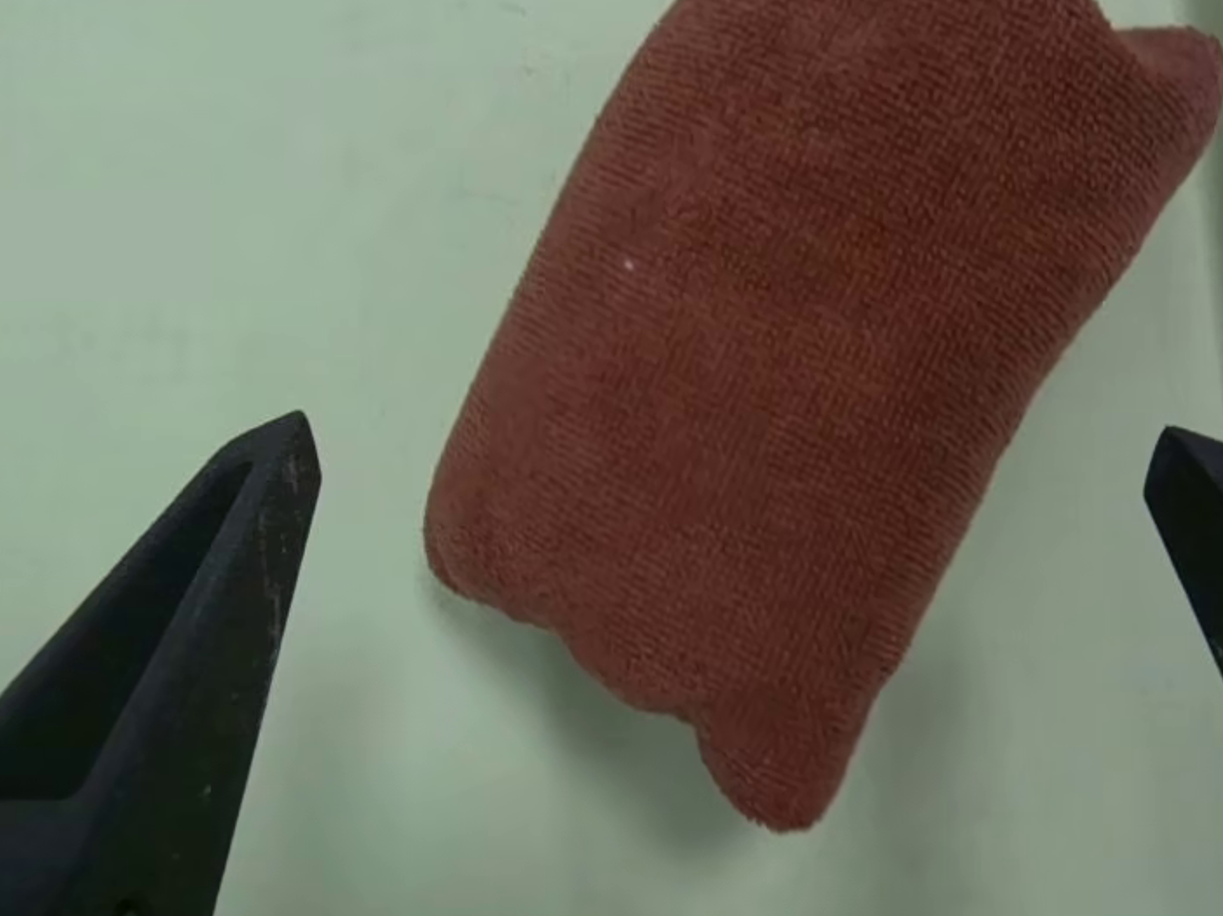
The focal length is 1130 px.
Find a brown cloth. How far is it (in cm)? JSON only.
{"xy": [892, 145], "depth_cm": 13.7}
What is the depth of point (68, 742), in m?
0.079
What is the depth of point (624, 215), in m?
0.147
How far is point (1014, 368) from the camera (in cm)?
14.4
